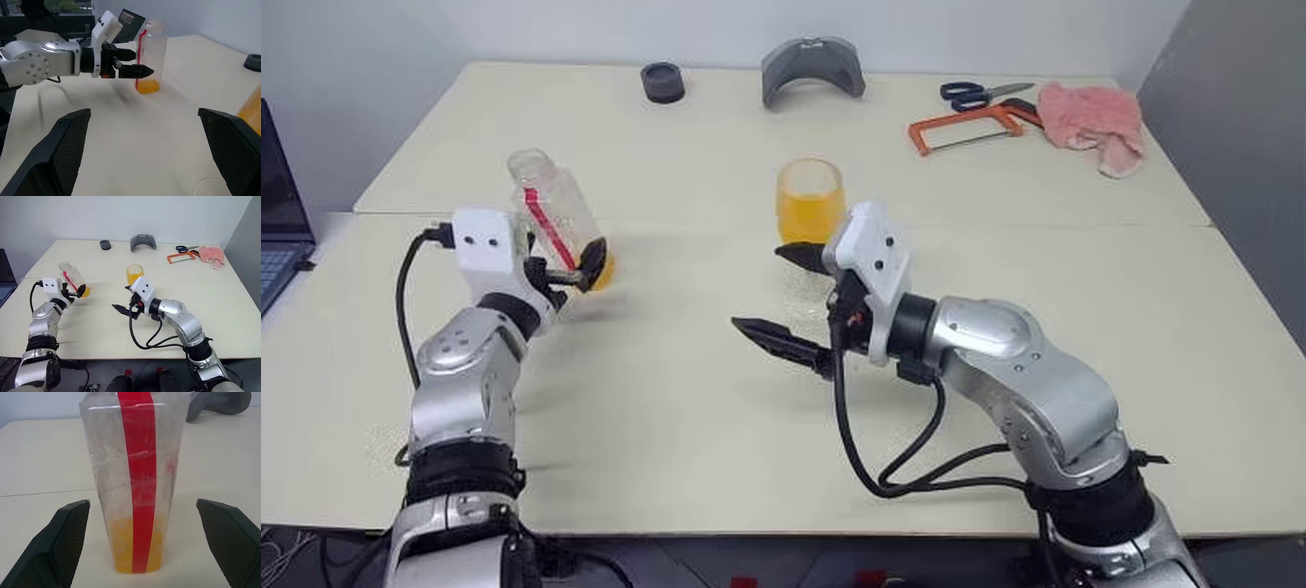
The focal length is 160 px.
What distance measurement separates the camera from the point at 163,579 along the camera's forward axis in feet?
0.423

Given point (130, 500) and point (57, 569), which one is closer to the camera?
point (57, 569)

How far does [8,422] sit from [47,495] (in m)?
0.471

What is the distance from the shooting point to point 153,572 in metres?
0.134

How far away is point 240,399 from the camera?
0.431m

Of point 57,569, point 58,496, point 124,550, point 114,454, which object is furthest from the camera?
point 58,496

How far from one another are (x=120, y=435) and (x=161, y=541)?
0.286 ft

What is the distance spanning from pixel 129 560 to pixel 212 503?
0.250 ft

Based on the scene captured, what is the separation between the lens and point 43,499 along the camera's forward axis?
0.219 meters

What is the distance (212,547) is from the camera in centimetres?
8.5

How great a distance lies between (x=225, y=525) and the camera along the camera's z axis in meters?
0.073

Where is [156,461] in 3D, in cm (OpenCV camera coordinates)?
(1.3, -1.5, 8.4)

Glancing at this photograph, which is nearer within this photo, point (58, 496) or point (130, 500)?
point (130, 500)

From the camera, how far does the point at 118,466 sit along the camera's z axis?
8.3 centimetres

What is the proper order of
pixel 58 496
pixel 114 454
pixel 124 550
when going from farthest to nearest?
1. pixel 58 496
2. pixel 124 550
3. pixel 114 454

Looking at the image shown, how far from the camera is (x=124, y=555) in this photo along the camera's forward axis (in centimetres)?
12.3

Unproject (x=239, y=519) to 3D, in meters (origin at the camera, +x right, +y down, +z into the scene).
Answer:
(0.047, 0.013, 0.069)

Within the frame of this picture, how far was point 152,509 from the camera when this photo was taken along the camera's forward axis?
0.099 m

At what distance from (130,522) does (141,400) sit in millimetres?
68

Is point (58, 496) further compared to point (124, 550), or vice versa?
point (58, 496)

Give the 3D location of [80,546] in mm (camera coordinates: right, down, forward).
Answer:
(-26, 28, 81)

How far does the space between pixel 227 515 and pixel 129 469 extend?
0.168ft
